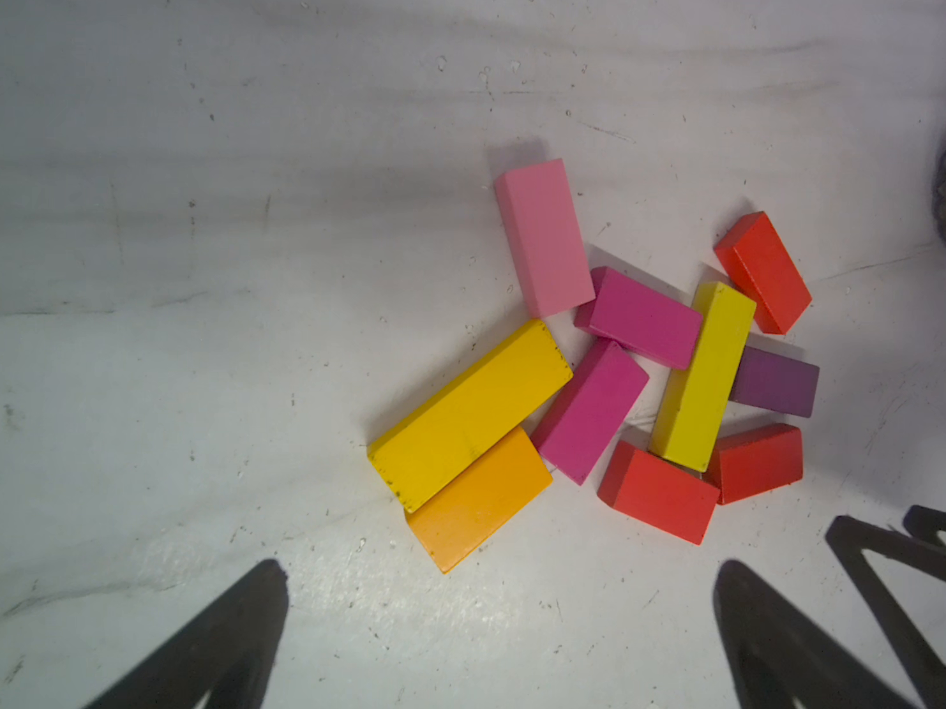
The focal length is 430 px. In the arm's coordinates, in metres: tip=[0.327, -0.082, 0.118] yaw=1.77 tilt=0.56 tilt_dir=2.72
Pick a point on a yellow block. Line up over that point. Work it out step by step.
Yellow block: at (445, 435)
Where the gripper would land: (435, 470)
Offset right in the image ≈ 0.004 m
Offset up in the image ≈ 0.014 m
Image right, in the arm's axes = (cos(yaw), sin(yaw)) = (cos(1.77), sin(1.77)) = (-0.198, 0.980)
Image up, in the arm's axes = (-sin(yaw), cos(yaw)) = (-0.980, -0.198)
Move = offset right * image right + offset up * image up = 0.004 * (-0.198, 0.980) + 0.014 * (-0.980, -0.198) = (-0.015, 0.001) m
New position = tip + move = (0.327, -0.082) + (-0.015, 0.001) = (0.312, -0.081) m
Length of the move = sqrt((-0.015)^2 + 0.001^2) = 0.015 m
Lined up before the move (within 0.02 m)? 0.015 < 0.02, so yes
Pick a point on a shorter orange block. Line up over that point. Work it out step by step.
Shorter orange block: at (453, 523)
Where the gripper would land: (435, 470)
Offset right in the image ≈ 0.007 m
Offset up in the image ≈ -0.022 m
Image right, in the arm's axes = (cos(yaw), sin(yaw)) = (cos(1.77), sin(1.77)) = (-0.198, 0.980)
Image up, in the arm's axes = (-sin(yaw), cos(yaw)) = (-0.980, -0.198)
Move = offset right * image right + offset up * image up = 0.007 * (-0.198, 0.980) + (-0.022) * (-0.980, -0.198) = (0.020, 0.011) m
New position = tip + move = (0.327, -0.082) + (0.020, 0.011) = (0.347, -0.071) m
Length of the move = sqrt(0.020^2 + 0.011^2) = 0.023 m
Lined up before the move (within 0.02 m)? 0.023 >= 0.02, so no
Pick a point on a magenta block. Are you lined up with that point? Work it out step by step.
Magenta block: at (585, 417)
Where the gripper would land: (435, 470)
Offset right in the image ≈ 0.068 m
Offset up in the image ≈ 0.016 m
Image right, in the arm's axes = (cos(yaw), sin(yaw)) = (cos(1.77), sin(1.77)) = (-0.198, 0.980)
Image up, in the arm's axes = (-sin(yaw), cos(yaw)) = (-0.980, -0.198)
Move = offset right * image right + offset up * image up = 0.068 * (-0.198, 0.980) + 0.016 * (-0.980, -0.198) = (-0.029, 0.063) m
New position = tip + move = (0.327, -0.082) + (-0.029, 0.063) = (0.298, -0.019) m
Length of the move = sqrt((-0.029)^2 + 0.063^2) = 0.069 m
Lined up (within 0.02 m)? 0.069 >= 0.02, so no
